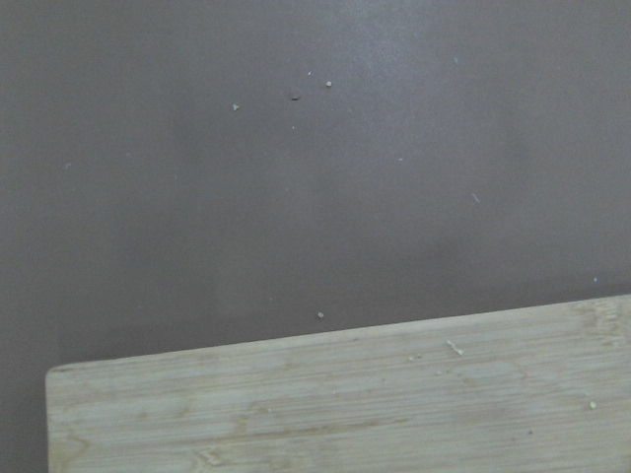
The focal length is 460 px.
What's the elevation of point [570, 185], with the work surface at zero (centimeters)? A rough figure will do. 0 cm.
